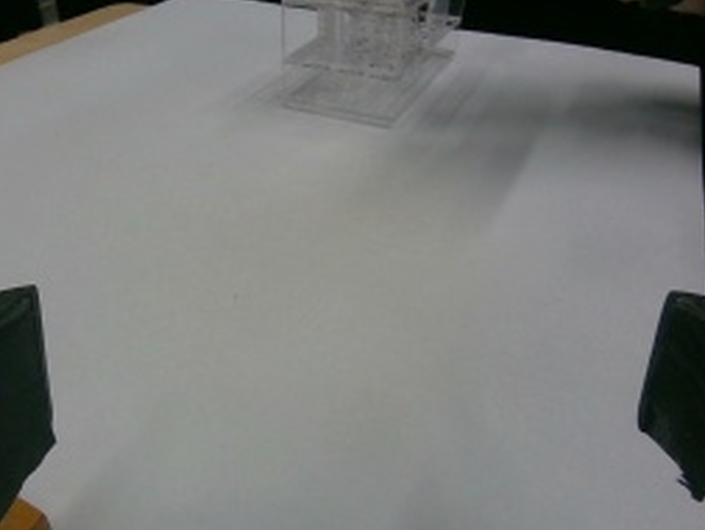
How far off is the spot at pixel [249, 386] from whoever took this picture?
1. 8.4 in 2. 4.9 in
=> 1
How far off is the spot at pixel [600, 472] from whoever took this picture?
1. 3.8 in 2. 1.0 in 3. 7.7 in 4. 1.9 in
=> 3
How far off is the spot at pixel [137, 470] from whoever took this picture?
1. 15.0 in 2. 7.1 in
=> 2
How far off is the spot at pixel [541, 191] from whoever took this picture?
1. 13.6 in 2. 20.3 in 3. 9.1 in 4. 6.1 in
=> 1
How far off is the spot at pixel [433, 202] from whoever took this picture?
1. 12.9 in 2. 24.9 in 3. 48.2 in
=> 1
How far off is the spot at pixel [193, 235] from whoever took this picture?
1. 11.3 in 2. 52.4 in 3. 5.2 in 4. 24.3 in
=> 1
